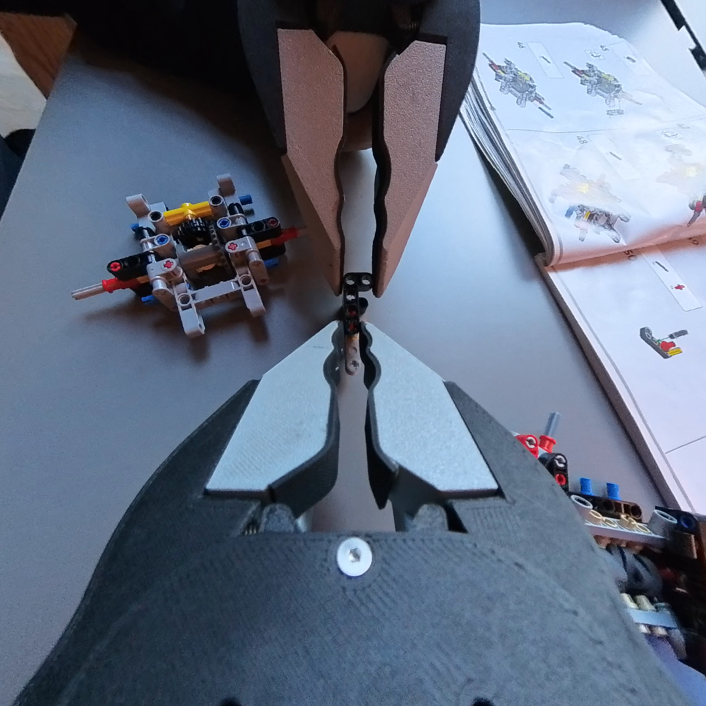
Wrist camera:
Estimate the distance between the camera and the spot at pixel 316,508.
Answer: 14.4 centimeters.
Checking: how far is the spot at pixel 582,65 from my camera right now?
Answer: 28.0 centimeters.
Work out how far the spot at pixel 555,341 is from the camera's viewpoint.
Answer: 18.9 centimeters.
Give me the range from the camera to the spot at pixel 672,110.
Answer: 25.4 centimeters.
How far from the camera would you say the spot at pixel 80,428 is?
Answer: 14.4 centimeters.
